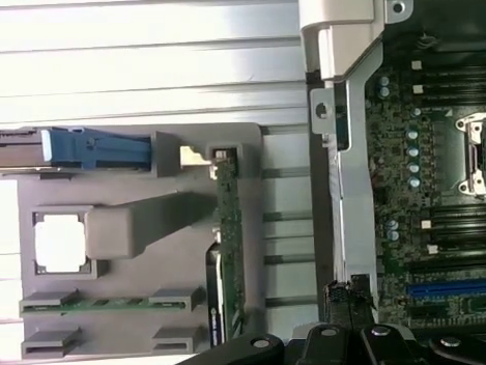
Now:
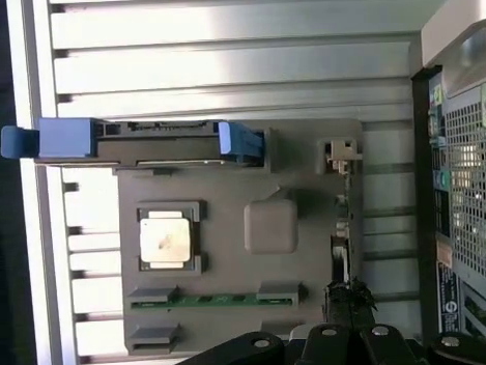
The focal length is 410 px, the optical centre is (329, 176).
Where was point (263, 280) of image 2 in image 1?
[164, 283]
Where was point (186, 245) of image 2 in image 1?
[81, 248]
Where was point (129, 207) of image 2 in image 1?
[26, 211]
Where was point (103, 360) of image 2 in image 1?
[6, 363]
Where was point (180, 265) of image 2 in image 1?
[76, 269]
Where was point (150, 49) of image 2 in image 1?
[50, 54]
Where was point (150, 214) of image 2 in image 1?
[46, 217]
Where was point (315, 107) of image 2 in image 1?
[214, 111]
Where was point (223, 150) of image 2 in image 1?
[46, 157]
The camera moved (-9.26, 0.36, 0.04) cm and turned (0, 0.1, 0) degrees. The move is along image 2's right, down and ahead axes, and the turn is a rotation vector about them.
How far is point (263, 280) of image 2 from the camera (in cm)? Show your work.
Same point in image 1: (164, 283)
Lens distortion: small
With the camera's turn undone = (164, 283) rotated by (0, -0.1, 0) degrees = (163, 283)
Parallax in x = 163 - 263 = -100 px
Pixels from centre = 163 - 329 = -166 px
Depth = (focal length × move right - pixels from centre × move ahead) / parallax = (410 × (-9.26) - (-166) × 0.04) / (-100) = (-3796.6 - (-6.64)) / (-100) = -3789.96 / (-100) = 37.9 cm
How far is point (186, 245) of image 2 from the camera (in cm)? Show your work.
Same point in image 1: (81, 248)
Lens distortion: small
With the camera's turn undone = (81, 248) rotated by (0, -0.1, 0) degrees = (80, 248)
Parallax in x = 80 - 186 = -106 px
Pixels from centre = 80 - 329 = -249 px
Depth = (focal length × move right - pixels from centre × move ahead) / parallax = (410 × (-9.26) - (-249) × 0.04) / (-106) = (-3796.6 - (-9.96)) / (-106) = -3786.64 / (-106) = 35.7 cm
